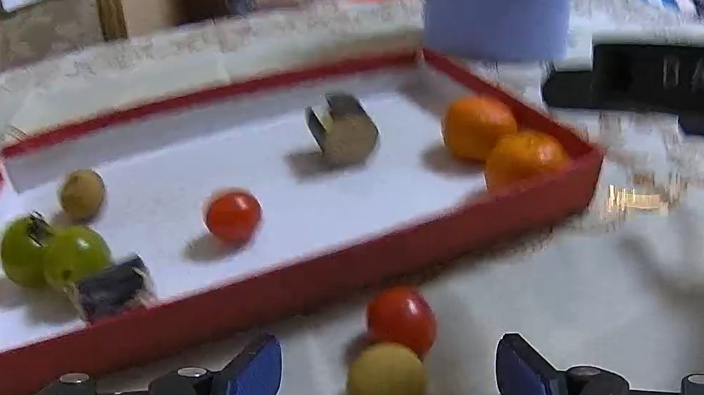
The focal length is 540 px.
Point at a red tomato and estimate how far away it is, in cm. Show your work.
Position in the image: (232, 215)
Endpoints: (232, 189), (232, 247)
Size in pixels = 247 − 189 = 58 px
True size ≈ 2.7 cm
Distance from the camera = focal length × true size ÷ size in pixels = 540 × 2.7 ÷ 58 = 25.1 cm
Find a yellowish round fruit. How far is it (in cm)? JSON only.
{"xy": [386, 385], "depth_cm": 16.7}
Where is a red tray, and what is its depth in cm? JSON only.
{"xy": [281, 286], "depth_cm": 19.7}
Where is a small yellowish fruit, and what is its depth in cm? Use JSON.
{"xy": [82, 193], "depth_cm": 25.9}
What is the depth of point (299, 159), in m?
0.320
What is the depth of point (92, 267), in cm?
20.5
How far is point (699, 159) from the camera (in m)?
0.325
